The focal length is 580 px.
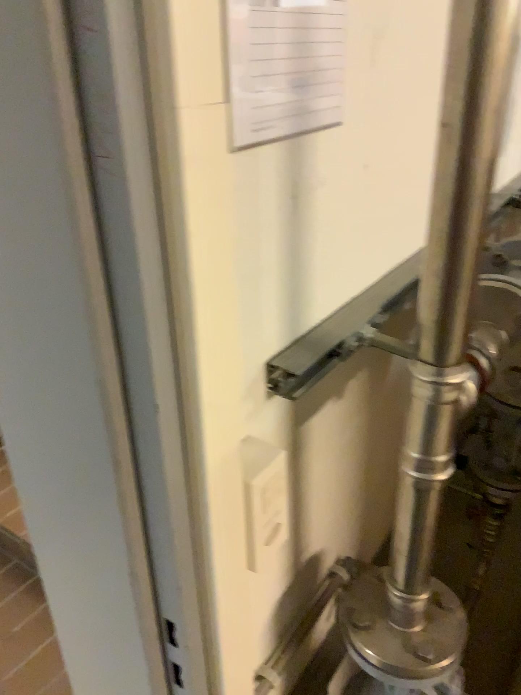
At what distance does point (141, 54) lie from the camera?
40 centimetres

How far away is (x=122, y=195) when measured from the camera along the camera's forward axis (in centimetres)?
44

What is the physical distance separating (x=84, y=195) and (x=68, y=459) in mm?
297

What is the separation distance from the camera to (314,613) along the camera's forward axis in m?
1.02

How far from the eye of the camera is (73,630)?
0.79 meters

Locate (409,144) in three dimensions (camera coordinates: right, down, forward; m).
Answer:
(0.23, -0.30, 0.88)

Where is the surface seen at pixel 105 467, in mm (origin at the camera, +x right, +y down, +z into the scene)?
(-151, 125, 572)

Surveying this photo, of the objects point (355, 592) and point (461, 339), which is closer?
point (461, 339)

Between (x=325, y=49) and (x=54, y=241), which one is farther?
(x=325, y=49)

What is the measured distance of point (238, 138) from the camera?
54cm

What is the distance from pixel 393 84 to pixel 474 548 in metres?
1.27

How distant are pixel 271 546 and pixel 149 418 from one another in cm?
28

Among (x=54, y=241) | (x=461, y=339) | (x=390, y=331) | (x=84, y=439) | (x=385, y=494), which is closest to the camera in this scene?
(x=54, y=241)

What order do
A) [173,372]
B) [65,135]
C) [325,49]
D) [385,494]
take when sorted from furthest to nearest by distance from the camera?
[385,494] → [325,49] → [173,372] → [65,135]

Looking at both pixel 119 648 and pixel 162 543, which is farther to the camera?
pixel 119 648

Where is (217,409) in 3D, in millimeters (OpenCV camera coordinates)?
(-40, 67, 554)

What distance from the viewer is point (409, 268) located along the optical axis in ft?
3.00

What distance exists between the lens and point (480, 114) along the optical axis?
503 millimetres

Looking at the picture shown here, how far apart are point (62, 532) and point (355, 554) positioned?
709mm

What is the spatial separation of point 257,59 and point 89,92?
0.19 m

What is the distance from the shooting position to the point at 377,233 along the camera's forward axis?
2.92 feet

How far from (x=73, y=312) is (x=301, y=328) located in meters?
0.33

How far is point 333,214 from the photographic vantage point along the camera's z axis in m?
0.78
